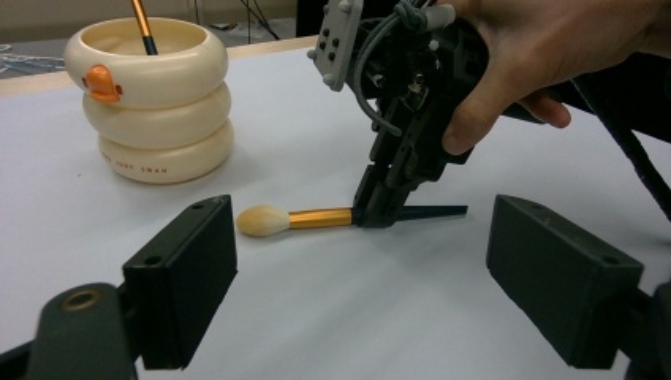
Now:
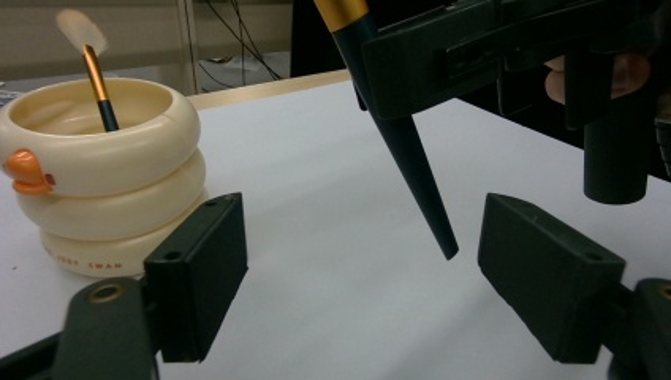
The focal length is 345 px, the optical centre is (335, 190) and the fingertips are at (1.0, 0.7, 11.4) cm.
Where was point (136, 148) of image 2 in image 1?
[180, 70]
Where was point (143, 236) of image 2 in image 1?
[182, 149]
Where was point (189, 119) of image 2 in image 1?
[220, 51]
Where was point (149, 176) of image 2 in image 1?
[190, 95]
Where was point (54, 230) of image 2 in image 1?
[114, 137]
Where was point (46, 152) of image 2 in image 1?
[114, 68]
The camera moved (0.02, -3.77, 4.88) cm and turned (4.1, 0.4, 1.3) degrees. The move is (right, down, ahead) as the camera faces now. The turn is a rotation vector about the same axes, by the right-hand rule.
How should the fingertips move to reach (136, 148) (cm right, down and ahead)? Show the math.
Same point in image 1: (180, 70)
Lens distortion: small
Without the rotation = (180, 70) rotated by (-4.1, -0.4, -1.3) degrees = (178, 100)
Shift in y = 100 − 148 = -48 px
Pixels from centre = 100 − 190 = -90 px
Depth = (focal length × move down − pixels from centre × move ahead) ÷ shift = (345 × (-3.77) − (-90) × 4.88) ÷ (-48) = (-1300.65 − (-439.2)) ÷ (-48) = -861.45 ÷ (-48) = 17.9 cm
Right of the camera = (x − centre x) × depth ÷ focal length = (136 − 335) × 17.9 ÷ 345 = -10.3 cm
Down from the camera = (y − centre y) × depth ÷ focal length = (148 − 190) × 17.9 ÷ 345 = -2.2 cm
Offset = (right, down, depth) − fingertips = (-10.3, -2.2, 17.9) − (1.0, 0.7, 11.4) = (-11.3, -2.9, 6.5) cm
Between the fingers? no
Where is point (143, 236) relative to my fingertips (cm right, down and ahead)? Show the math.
Same point in image 1: (182, 149)
Lens distortion: small
Without the rotation = (182, 149) rotated by (-4.1, -0.4, -1.3) degrees = (179, 177)
Shift in y = 177 − 236 = -59 px
Pixels from centre = 177 − 190 = -13 px
Depth = (focal length × move down − pixels from centre × move ahead) ÷ shift = (345 × (-3.77) − (-13) × 4.88) ÷ (-59) = (-1300.65 − (-63.44)) ÷ (-59) = -1237.21 ÷ (-59) = 21.0 cm
Right of the camera = (x − centre x) × depth ÷ focal length = (143 − 335) × 21.0 ÷ 345 = -11.7 cm
Down from the camera = (y − centre y) × depth ÷ focal length = (236 − 190) × 21.0 ÷ 345 = 2.8 cm
Offset = (right, down, depth) − fingertips = (-11.7, 2.8, 21.0) − (1.0, 0.7, 11.4) = (-12.7, 2.1, 9.6) cm
Between the fingers? no
